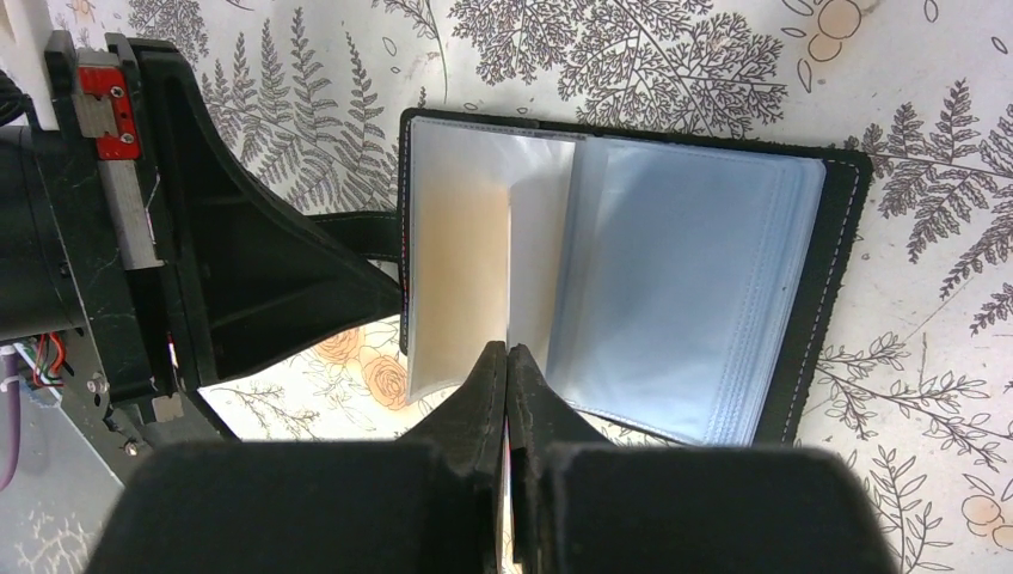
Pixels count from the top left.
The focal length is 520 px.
Q: Quick check: how far is the card holder at column 634, row 251 from the patterned cloth at column 877, row 77?
(A) 3 inches
(B) 7 inches
(C) 14 inches
(D) 30 inches
A: (A) 3 inches
Q: How wide does the card holder at column 634, row 251 measure?
(A) 1 inch
(B) 2 inches
(C) 4 inches
(D) 6 inches
A: (C) 4 inches
Q: How far does the patterned cloth lie from the point of view of this shot?
(A) 3 inches
(B) 6 inches
A: (B) 6 inches
Q: how long is the card holder at column 634, row 251 actually, not in the image
(A) 12 inches
(B) 6 inches
A: (B) 6 inches
